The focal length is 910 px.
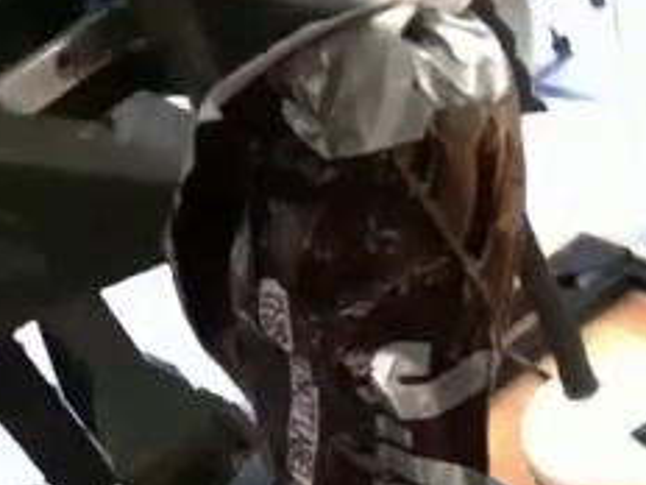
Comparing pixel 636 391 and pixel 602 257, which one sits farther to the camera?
pixel 602 257

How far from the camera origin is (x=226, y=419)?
587 mm

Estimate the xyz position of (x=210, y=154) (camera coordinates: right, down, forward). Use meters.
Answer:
(-0.009, -0.007, 0.071)

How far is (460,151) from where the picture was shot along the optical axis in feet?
0.21

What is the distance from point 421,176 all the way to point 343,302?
0.01 metres

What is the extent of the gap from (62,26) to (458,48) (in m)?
0.16

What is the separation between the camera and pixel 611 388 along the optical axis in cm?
60.1

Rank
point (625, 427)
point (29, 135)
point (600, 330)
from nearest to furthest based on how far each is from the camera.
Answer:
point (29, 135)
point (625, 427)
point (600, 330)

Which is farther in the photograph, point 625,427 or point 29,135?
point 625,427

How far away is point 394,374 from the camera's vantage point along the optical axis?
0.221 feet

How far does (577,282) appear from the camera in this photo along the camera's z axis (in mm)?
737

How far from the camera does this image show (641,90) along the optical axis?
3016 mm

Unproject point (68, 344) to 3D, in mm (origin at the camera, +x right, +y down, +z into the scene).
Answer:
(-163, 65, 567)

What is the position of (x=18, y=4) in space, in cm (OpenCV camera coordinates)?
(-6.5, -5.0, 19.5)

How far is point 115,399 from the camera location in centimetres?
56.8

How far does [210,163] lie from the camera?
72 mm

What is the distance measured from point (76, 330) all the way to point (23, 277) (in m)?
0.43

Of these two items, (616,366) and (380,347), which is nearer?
(380,347)

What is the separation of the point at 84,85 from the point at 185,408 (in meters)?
0.41

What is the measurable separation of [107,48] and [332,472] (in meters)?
0.15

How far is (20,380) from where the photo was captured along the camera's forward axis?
102.0cm

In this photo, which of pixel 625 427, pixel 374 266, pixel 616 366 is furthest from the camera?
pixel 616 366
